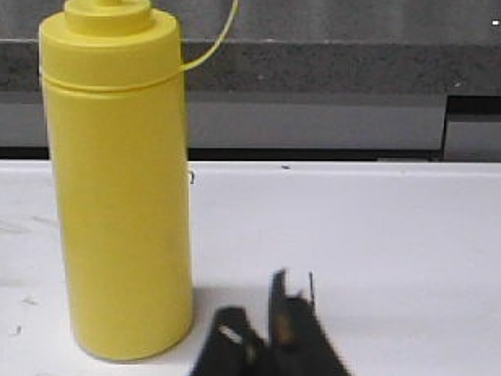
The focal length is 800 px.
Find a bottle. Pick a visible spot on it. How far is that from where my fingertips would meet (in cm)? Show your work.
Where the fingertips would meet: pixel (270, 365), depth ~ 11.7 cm
Bottle: pixel (109, 51), depth ~ 32.9 cm
Ahead = object depth - fingertip depth = 32.9 - 11.7 = 21.2 cm
Right of the fingertips ~ -6.1 cm
Down from the fingertips ~ -7.1 cm
Total distance = sqrt(ahead**2 + right**2 + down**2) = sqrt(21.2**2 + (-6.1)**2 + (-7.1)**2) = 23.2 cm
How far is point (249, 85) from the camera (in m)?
0.580
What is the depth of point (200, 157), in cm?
61.3
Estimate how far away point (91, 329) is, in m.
0.388
